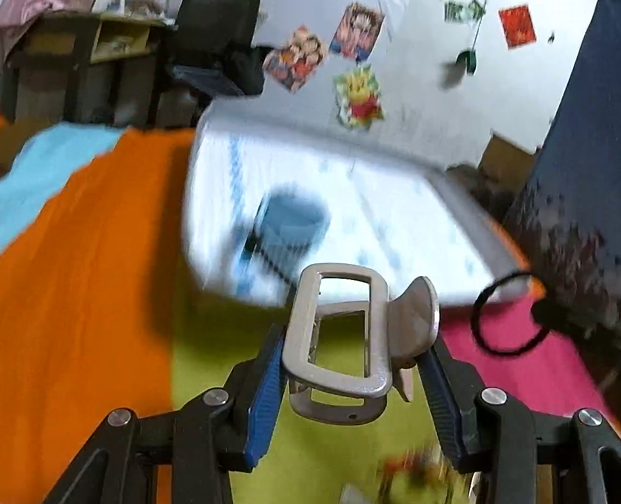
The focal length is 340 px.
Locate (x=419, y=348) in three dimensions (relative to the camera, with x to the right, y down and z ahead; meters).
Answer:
(0.035, 0.032, 0.104)

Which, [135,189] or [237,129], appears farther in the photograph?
[237,129]

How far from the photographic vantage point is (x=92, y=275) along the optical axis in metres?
0.209

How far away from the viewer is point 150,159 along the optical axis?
0.317 meters

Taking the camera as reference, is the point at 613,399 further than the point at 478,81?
No

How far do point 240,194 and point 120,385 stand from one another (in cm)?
19.0

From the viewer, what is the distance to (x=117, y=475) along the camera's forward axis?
0.053m

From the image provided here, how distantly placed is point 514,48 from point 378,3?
3.692 ft

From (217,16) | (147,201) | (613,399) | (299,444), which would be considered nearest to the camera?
(299,444)

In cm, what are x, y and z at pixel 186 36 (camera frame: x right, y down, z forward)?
(-66.1, -106.1, 136.2)

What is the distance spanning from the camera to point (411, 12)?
5.516ft

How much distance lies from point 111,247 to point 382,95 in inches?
84.29

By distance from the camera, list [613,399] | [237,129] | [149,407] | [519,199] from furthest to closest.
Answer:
[519,199] > [613,399] > [237,129] > [149,407]

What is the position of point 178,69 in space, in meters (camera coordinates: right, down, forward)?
(-0.606, -0.791, 1.250)

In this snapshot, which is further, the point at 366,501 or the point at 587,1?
the point at 587,1

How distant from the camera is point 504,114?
2.157 meters

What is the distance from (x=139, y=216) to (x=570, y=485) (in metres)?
0.301

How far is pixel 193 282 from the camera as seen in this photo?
19.2 centimetres

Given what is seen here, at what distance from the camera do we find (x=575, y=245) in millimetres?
843

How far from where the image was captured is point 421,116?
2.118 m

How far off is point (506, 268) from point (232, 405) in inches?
14.82

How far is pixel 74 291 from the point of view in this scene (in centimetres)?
19.7

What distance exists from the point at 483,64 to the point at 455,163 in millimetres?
817
